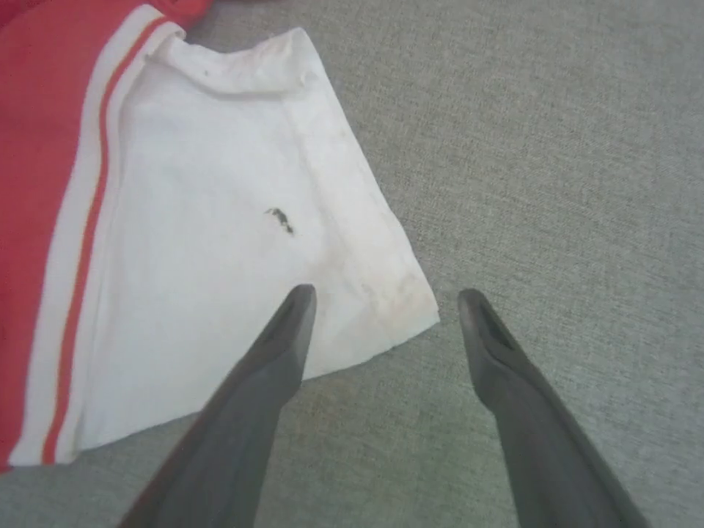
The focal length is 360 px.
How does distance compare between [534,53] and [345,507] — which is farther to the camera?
[534,53]

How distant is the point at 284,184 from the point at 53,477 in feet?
0.395

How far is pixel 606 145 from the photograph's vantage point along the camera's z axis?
5.32 inches

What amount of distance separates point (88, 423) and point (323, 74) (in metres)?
0.143

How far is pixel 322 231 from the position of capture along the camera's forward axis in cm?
12.5

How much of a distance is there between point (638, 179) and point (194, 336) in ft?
0.567

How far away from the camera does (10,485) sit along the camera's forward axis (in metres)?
0.116

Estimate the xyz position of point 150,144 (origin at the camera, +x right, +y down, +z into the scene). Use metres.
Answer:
(-0.071, -0.043, 0.132)

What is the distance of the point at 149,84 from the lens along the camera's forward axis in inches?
5.27

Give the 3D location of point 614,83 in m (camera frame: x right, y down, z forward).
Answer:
(0.110, -0.076, 0.142)

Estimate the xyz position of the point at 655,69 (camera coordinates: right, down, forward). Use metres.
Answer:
(0.132, -0.085, 0.145)

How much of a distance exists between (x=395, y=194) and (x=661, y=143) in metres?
0.112

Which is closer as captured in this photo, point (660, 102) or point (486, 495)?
point (486, 495)

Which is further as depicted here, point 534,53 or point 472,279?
point 534,53

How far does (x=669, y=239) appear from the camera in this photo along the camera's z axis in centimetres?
12.7

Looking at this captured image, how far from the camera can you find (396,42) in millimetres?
145

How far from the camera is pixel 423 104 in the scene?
0.138 meters

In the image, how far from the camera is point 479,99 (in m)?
0.139

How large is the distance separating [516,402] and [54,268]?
5.46 inches

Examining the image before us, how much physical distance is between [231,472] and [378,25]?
0.161 metres

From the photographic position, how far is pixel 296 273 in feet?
0.405
